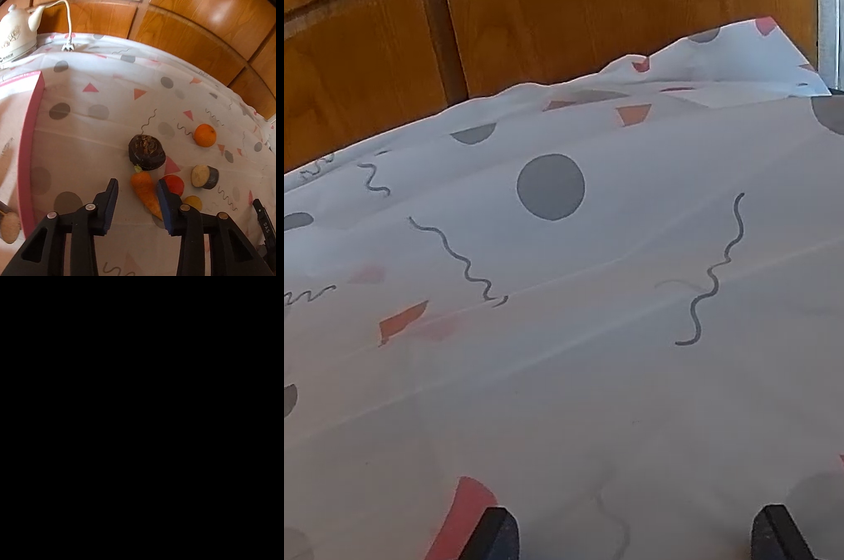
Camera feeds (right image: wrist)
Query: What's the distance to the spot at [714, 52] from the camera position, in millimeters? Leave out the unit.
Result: 348
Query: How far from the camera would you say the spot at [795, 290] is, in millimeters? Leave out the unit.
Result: 174
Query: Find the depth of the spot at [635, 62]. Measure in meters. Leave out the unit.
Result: 0.39
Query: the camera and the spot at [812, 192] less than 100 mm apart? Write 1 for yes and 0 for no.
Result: 0
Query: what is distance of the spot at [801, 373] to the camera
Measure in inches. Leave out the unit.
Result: 6
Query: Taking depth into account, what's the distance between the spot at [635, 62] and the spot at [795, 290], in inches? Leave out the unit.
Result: 11
